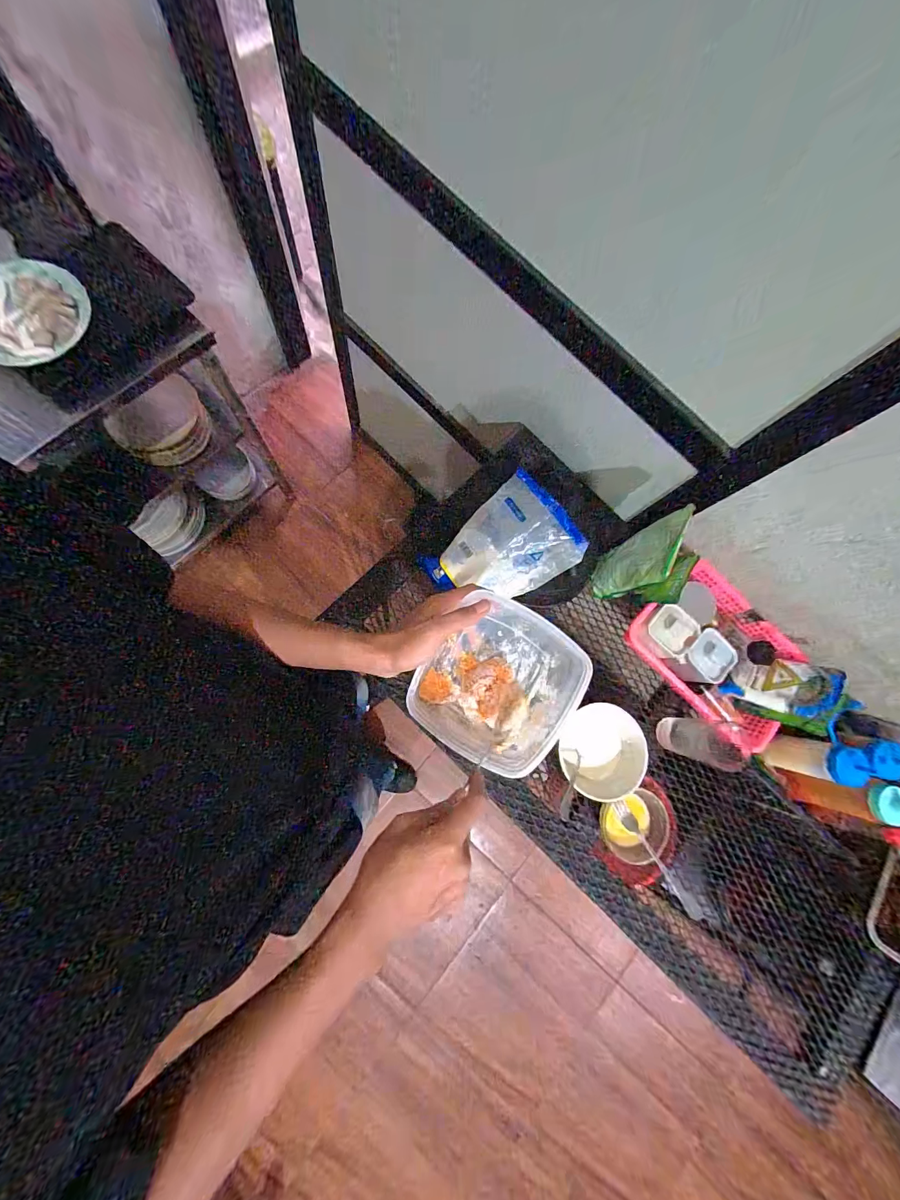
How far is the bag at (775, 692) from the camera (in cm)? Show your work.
Endpoints: (731, 673), (843, 696)
Actual size ≈ 21.3 cm
Size in pixels = √((843 - 731)² + (696 - 673)²) = 114 px
Focal length ≈ 390 px
Depth = focal length · actual size / size in pixels = 390 · 21.3 / 114 = 72.9 cm
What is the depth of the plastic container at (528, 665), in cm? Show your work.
Endpoints: (546, 619), (455, 754)
Actual size ≈ 18.3 cm
Size in pixels = √((546 - 455)² + (754 - 619)²) = 163 px
Depth = focal length · actual size / size in pixels = 390 · 18.3 / 163 = 43.8 cm
